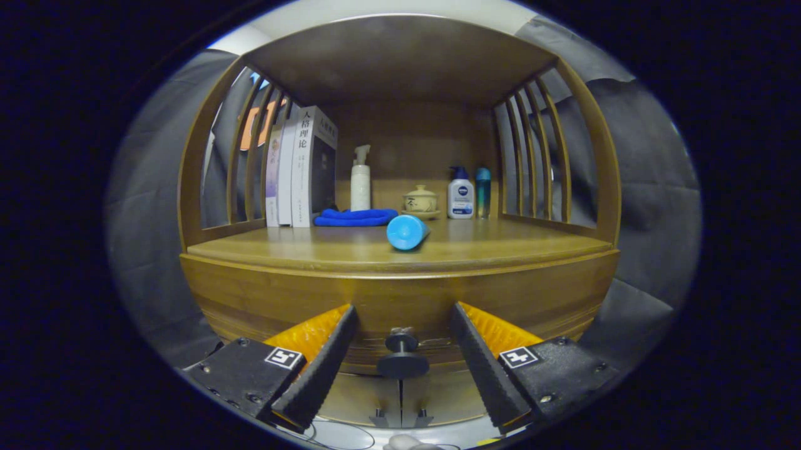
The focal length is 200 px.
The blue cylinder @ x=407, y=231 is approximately 33 millimetres in width.
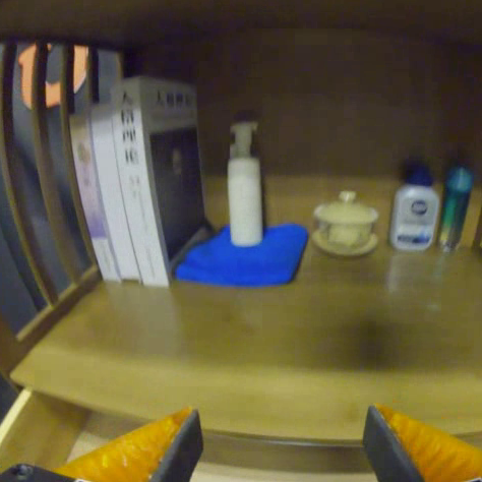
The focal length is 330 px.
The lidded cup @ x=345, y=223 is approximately 77 millimetres in width.
